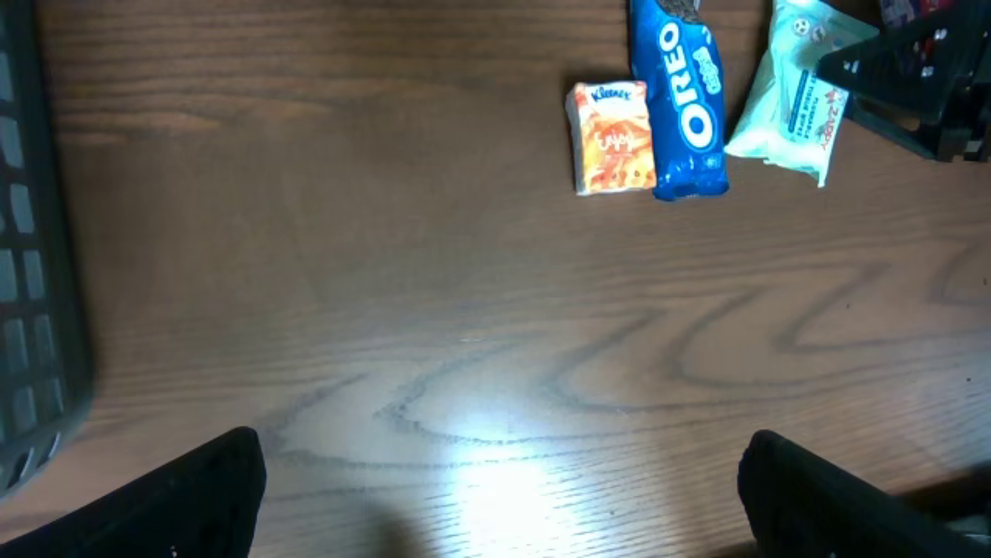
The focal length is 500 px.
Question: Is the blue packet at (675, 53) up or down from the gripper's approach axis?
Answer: up

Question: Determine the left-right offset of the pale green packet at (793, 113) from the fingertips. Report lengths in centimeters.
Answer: 21.6 centimeters to the right

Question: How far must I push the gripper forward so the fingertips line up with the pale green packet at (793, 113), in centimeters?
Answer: 31.1 centimeters

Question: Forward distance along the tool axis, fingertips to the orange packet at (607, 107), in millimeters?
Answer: 285 millimeters

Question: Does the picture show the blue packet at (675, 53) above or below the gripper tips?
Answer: above

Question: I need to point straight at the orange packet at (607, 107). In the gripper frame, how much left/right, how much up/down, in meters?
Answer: 0.074 meters to the right, then 0.028 meters up

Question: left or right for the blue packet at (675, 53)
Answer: right

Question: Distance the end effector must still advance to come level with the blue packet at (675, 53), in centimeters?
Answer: 30.0 centimeters

